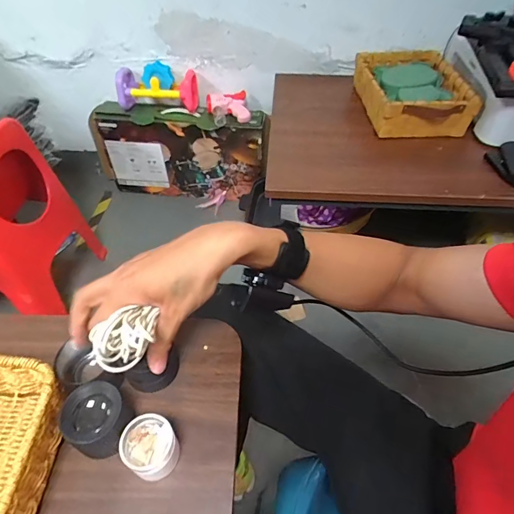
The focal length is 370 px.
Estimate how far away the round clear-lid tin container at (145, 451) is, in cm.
32.4
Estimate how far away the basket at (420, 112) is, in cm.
105.2
